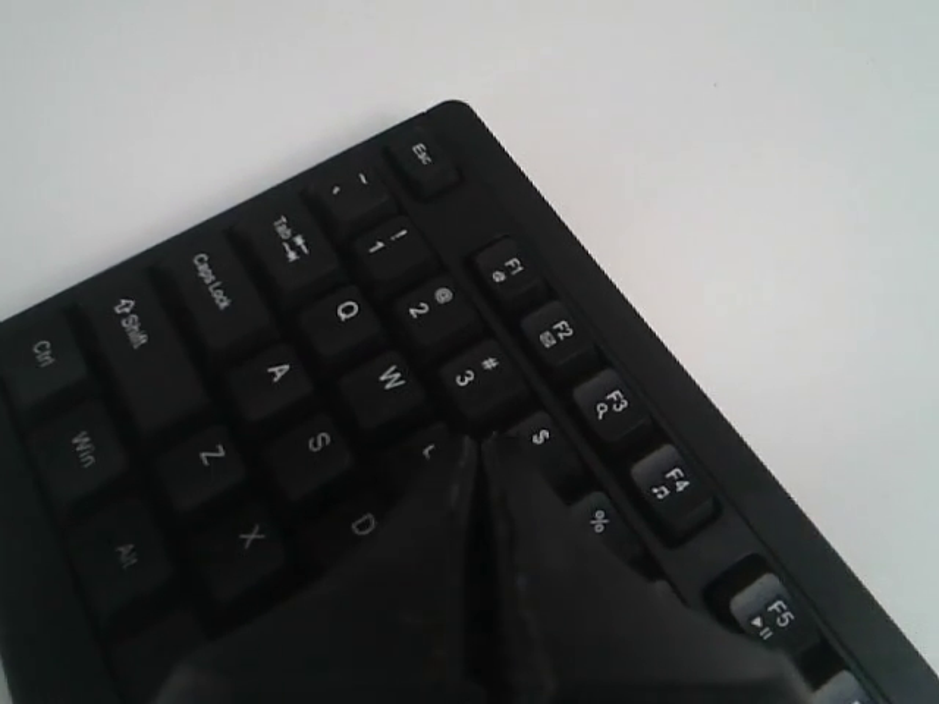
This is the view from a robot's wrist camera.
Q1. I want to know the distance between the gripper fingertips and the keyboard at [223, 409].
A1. 6.2cm

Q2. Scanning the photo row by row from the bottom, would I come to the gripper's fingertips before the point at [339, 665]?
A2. no

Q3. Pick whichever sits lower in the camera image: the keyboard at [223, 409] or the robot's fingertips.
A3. the robot's fingertips

